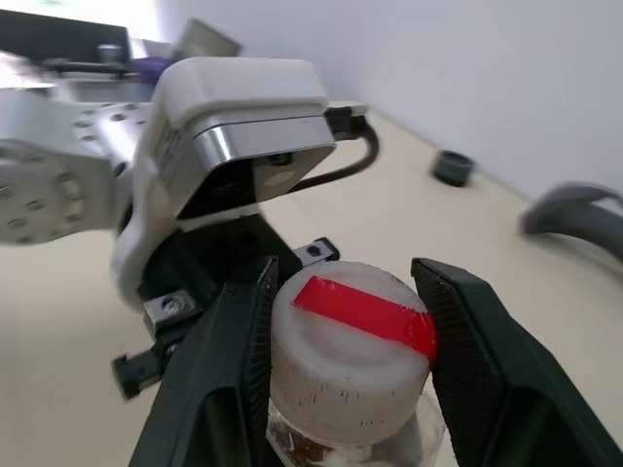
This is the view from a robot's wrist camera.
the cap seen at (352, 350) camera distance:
8 centimetres
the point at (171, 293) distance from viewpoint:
13 centimetres
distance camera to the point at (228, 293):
8 centimetres
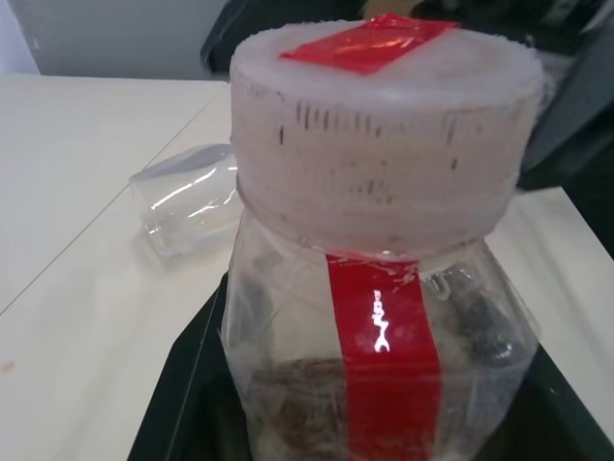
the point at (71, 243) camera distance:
29 centimetres
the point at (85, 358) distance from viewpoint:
21 centimetres
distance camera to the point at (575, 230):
30 centimetres
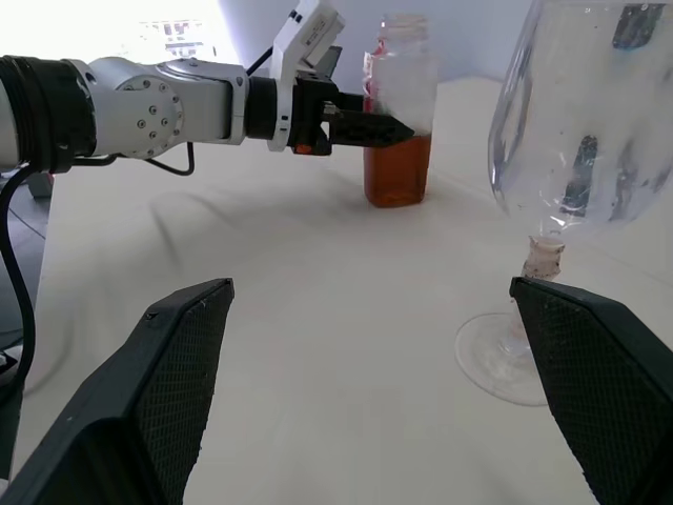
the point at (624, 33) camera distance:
12 centimetres
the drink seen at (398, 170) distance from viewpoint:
37 centimetres
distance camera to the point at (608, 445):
7 centimetres
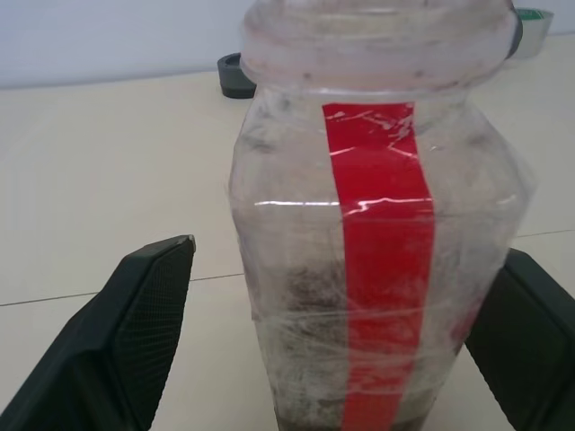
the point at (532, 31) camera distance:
39 centimetres
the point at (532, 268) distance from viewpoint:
7 centimetres
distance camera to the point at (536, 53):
41 centimetres
